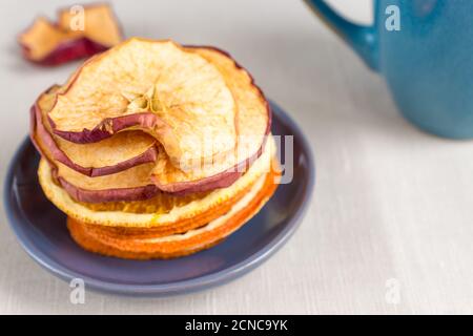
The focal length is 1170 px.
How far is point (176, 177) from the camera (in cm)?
36.9
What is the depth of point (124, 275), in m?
0.380
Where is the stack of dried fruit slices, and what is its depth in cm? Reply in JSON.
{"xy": [155, 149], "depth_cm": 36.8}
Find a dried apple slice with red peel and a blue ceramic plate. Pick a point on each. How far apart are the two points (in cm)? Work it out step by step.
Dried apple slice with red peel: pixel (219, 168), depth ≈ 37.2 cm
Blue ceramic plate: pixel (156, 274), depth ≈ 38.1 cm
Difference across the image ≈ 4.0 cm
Depth difference = 38.1 - 37.2 = 0.9 cm
Total distance = √(difference across the image² + depth difference²) = √(4.0² + 0.9²) = 4.1 cm
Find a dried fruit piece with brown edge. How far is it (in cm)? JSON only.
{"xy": [69, 40], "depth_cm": 50.1}
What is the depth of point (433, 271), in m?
0.403
